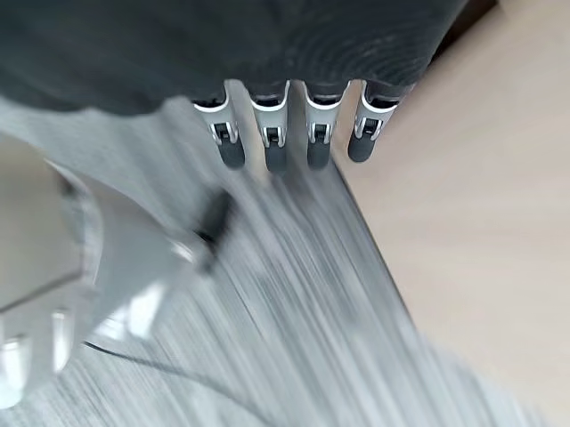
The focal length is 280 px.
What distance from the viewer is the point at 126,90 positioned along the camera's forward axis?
0.243 ft

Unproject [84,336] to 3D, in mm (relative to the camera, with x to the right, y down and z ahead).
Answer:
(-120, 72, 182)

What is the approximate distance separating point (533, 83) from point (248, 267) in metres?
0.53

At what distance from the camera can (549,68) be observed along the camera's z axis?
197 millimetres

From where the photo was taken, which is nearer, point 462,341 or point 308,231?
point 462,341

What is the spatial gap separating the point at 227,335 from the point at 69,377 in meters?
0.35

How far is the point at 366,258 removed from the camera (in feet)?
2.16

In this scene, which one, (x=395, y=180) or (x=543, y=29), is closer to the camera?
(x=543, y=29)

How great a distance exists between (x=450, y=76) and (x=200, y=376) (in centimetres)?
68.2

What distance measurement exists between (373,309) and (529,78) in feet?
1.80

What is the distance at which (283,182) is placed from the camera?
0.64m

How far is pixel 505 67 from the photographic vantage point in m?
0.22

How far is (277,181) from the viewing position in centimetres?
63.9

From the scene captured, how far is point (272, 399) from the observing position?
640mm

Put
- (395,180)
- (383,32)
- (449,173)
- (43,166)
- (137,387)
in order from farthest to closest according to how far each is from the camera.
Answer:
1. (137,387)
2. (395,180)
3. (449,173)
4. (43,166)
5. (383,32)

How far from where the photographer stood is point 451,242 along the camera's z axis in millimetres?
407

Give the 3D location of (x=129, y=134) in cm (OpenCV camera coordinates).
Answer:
(-30.0, -19.5, 60.4)

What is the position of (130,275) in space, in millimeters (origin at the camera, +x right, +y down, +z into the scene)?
(-121, 43, 244)

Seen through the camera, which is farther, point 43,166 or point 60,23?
point 43,166

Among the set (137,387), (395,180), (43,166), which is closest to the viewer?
(43,166)

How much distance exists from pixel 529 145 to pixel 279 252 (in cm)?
46.6

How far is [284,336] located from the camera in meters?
0.64

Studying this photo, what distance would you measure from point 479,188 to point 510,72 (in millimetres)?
130
